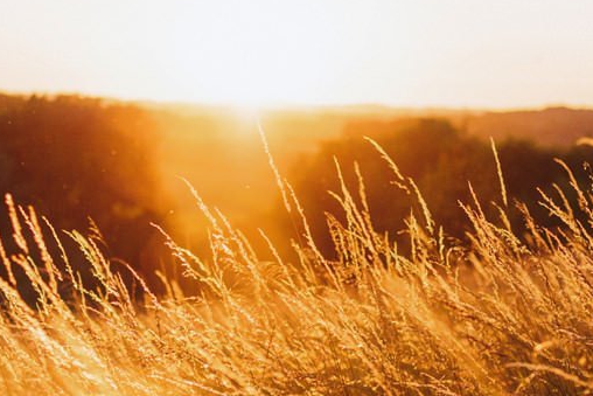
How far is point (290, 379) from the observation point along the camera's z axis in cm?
349

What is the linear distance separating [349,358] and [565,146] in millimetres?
18253

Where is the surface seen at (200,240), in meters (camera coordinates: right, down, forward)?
(-1.48, 0.66, 16.28)

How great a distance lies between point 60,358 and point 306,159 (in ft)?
55.7

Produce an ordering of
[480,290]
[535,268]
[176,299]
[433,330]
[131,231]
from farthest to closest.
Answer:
[131,231] → [176,299] → [535,268] → [480,290] → [433,330]

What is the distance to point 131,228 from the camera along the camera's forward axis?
20.4 meters

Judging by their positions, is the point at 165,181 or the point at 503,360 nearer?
the point at 503,360

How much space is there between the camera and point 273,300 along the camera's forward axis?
4.42m

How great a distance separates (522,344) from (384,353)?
448 mm

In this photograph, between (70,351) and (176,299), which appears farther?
(176,299)

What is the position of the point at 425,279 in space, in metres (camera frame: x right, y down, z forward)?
(0.44, 0.28, 3.55)

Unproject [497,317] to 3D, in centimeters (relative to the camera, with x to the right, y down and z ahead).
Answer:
(68, 40, 355)

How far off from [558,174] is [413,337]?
16.5m

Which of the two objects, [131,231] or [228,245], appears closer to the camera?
[228,245]

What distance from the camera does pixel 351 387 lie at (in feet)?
11.1

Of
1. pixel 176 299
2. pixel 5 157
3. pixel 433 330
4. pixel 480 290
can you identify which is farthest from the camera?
pixel 5 157

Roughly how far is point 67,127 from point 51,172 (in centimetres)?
125

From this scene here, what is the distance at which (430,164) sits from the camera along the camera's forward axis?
20309mm

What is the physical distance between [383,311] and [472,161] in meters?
16.1

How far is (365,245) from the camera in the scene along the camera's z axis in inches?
160

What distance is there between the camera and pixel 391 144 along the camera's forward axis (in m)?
21.0

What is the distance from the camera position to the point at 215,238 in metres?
4.26

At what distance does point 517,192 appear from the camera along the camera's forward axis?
64.9ft
